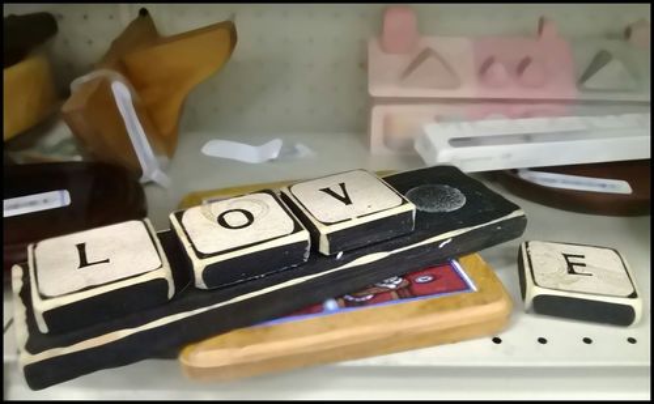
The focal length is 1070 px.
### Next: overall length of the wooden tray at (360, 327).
Somewhere around 18.1 cm.

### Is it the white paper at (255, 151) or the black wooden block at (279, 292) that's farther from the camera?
The white paper, I'd say.

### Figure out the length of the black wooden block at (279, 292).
Best guess, 28.5 cm.

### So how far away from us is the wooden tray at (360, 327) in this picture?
I'd estimate 58.2 cm.

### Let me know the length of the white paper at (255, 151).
Estimated 8.3 cm.

